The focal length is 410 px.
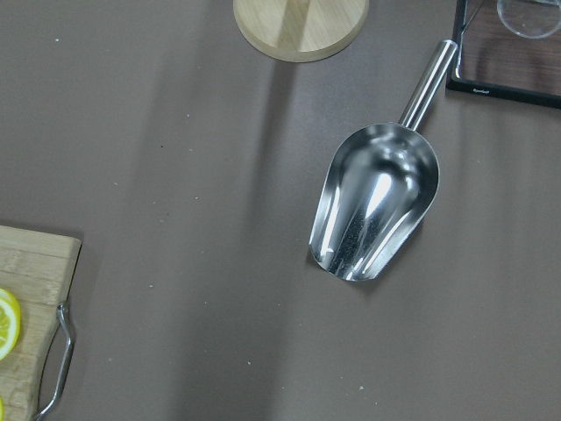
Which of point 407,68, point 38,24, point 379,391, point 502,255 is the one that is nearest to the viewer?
point 379,391

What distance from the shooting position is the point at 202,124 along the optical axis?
0.430 m

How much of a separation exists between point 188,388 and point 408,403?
0.199m

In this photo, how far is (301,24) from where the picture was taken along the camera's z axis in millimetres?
441

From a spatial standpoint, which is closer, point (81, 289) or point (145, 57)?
point (81, 289)

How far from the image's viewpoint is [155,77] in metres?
0.445

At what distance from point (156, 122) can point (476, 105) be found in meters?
0.337

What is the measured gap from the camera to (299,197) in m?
0.408

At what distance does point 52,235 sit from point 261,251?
0.203 metres

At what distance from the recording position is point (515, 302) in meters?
0.376

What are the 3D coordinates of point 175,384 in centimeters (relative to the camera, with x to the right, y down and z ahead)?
(-9.7, 16.0, 37.1)

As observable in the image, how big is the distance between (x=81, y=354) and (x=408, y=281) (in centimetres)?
31.6

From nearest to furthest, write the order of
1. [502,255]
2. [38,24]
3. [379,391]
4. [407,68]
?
[379,391]
[502,255]
[407,68]
[38,24]

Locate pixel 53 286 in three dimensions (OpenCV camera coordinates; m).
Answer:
(-0.213, 0.072, 0.379)

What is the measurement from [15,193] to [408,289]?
0.408 meters

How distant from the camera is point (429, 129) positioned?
41.9 centimetres

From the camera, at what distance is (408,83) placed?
0.432m

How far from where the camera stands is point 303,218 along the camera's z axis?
0.402 meters

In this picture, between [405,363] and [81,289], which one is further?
[81,289]

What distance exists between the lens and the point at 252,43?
0.448m

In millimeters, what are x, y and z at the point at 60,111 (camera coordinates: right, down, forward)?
(-241, -106, 440)

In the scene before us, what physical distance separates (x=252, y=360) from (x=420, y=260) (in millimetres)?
184

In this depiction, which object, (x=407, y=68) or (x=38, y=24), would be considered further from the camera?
(x=38, y=24)
